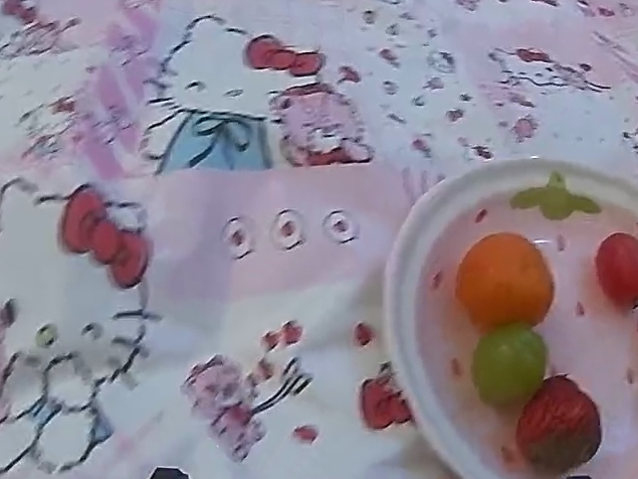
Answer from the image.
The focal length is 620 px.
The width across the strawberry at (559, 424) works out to 3 cm.
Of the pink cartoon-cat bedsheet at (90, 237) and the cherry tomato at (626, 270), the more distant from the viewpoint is the cherry tomato.
